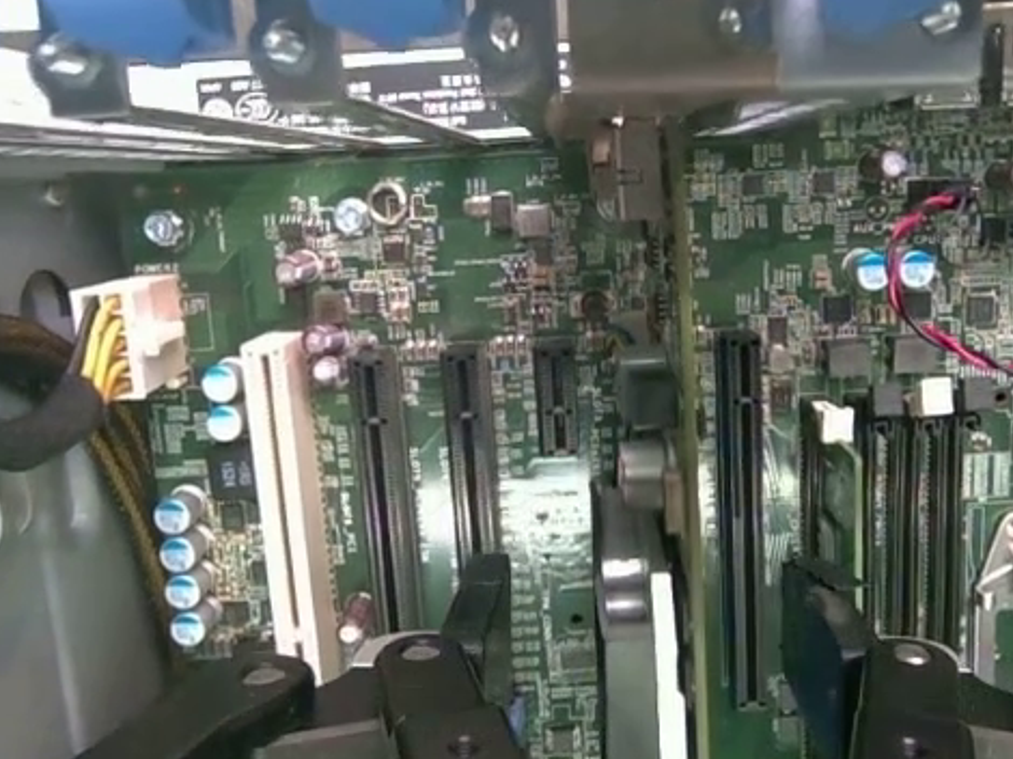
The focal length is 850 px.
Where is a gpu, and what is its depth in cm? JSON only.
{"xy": [641, 699], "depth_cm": 12.7}
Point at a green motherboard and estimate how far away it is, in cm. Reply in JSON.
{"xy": [1003, 324], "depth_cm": 19.6}
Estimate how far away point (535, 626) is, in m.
0.203
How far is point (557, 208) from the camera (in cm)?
18.9
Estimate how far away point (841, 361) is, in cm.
19.2
